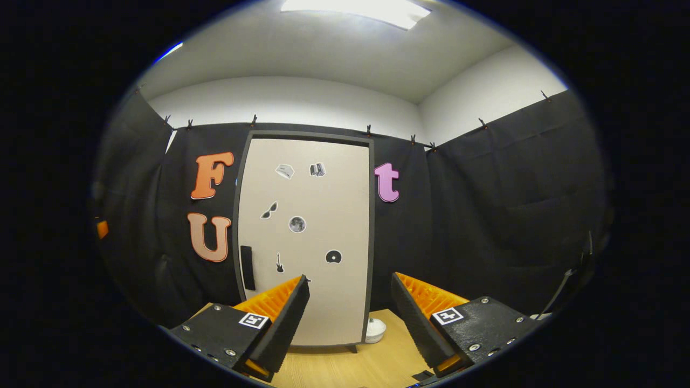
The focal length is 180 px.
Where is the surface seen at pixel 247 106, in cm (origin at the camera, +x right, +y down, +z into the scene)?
(-104.0, -110.0, 136.7)

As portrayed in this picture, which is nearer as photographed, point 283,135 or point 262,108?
point 283,135

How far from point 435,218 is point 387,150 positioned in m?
0.70

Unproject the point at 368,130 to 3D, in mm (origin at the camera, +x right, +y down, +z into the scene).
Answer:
(181, -596, 1224)

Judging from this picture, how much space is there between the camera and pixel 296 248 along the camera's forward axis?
0.44m

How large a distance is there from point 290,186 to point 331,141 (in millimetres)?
210

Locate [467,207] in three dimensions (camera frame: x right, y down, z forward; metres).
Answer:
(0.834, 0.074, 0.963)

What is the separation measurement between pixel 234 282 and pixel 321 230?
0.82m

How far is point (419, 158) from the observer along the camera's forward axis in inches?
50.56

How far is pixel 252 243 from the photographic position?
41.3 centimetres

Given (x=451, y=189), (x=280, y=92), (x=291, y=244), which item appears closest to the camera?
(x=291, y=244)

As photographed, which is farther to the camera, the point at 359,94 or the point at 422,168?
the point at 359,94

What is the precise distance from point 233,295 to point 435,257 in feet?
4.78

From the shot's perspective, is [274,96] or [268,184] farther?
[274,96]

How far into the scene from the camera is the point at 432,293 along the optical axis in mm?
97

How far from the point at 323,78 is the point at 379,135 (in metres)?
1.46

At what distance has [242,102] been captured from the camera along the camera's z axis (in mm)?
1353

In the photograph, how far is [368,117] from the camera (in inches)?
71.37

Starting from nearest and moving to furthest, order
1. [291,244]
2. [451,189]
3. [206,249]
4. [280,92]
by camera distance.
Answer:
[291,244]
[206,249]
[451,189]
[280,92]

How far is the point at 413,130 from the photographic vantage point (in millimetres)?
2005

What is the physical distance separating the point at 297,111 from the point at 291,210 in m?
1.56

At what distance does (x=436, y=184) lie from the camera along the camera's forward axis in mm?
1239

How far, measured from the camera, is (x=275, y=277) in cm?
41.3
